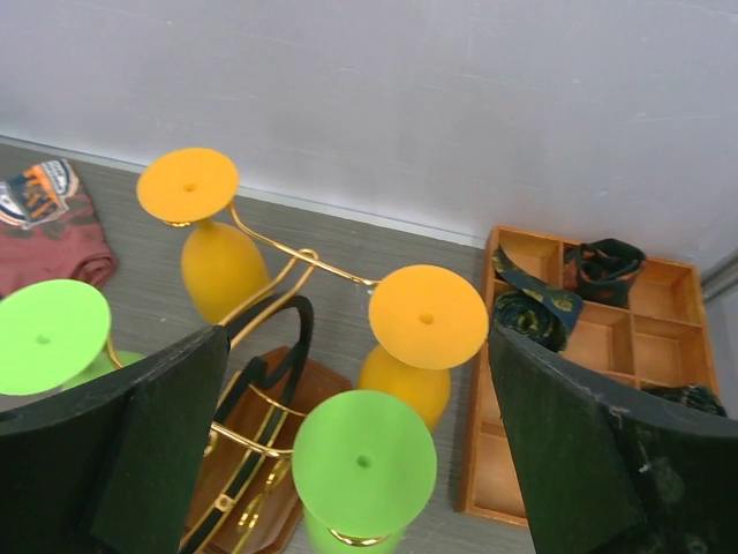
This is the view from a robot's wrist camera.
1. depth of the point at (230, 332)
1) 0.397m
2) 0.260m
2
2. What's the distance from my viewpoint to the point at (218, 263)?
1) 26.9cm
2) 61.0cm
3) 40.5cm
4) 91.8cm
3
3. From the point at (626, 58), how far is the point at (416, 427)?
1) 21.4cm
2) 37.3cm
2
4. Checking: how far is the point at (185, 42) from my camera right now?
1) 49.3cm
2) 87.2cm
1
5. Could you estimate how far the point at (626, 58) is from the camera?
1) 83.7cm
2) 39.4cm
2
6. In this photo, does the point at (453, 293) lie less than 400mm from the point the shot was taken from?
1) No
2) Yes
2
